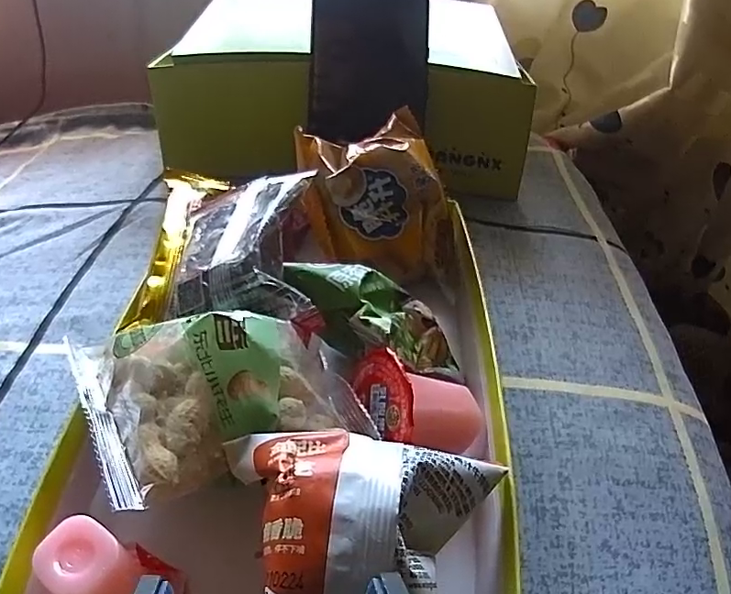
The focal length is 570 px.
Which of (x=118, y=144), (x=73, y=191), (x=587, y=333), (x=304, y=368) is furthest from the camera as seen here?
(x=118, y=144)

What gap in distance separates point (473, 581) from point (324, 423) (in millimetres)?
74

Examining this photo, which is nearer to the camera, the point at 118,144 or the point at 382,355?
the point at 382,355

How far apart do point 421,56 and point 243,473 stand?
0.980 feet

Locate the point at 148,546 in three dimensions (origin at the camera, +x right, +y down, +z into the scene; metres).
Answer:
(-0.075, 0.085, 0.170)

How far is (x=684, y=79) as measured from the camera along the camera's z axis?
40.2cm

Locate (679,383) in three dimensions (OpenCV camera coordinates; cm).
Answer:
(17.0, 3.5, 26.8)

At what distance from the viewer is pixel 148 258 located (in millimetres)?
327

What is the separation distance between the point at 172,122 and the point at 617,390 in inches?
13.60

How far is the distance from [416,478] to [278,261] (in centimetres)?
10.6

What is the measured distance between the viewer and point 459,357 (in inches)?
10.39

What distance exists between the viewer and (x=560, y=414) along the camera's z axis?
0.238 meters

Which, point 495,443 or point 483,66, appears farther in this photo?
point 483,66

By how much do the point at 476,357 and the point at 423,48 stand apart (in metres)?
0.222

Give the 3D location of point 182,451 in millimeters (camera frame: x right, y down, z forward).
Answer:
(-55, 46, 158)

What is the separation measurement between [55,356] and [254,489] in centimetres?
13.9

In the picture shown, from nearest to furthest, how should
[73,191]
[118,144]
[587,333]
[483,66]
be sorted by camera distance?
1. [587,333]
2. [483,66]
3. [73,191]
4. [118,144]

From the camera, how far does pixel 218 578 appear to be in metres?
0.164

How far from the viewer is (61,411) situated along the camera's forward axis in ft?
0.733

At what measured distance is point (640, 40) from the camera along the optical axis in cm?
52.8

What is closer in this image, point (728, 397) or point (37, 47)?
point (728, 397)

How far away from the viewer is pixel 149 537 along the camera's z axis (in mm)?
173

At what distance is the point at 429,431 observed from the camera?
7.29 inches
